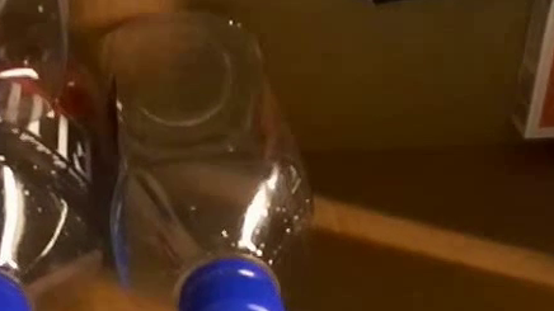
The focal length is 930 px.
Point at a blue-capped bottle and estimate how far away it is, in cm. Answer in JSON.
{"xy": [212, 213], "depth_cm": 28.5}
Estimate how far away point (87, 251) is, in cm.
29.9
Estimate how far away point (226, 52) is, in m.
0.361
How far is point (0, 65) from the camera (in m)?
0.254
